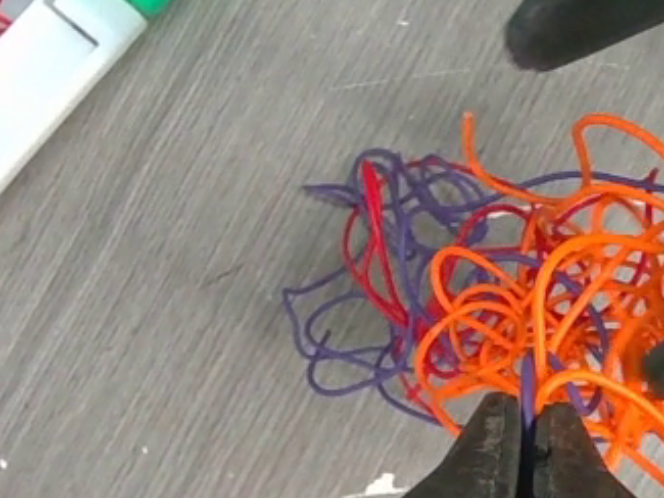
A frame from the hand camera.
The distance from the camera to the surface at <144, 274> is 12.8 in.
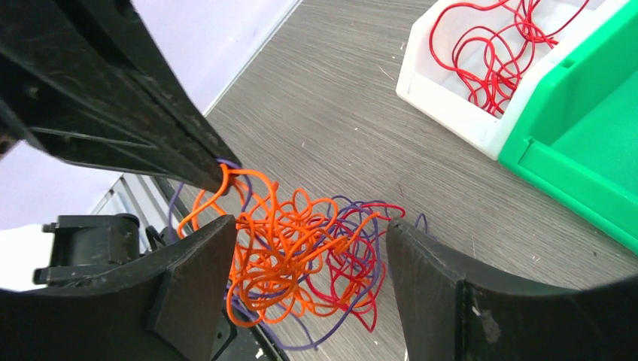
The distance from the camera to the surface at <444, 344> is 3.3 in.
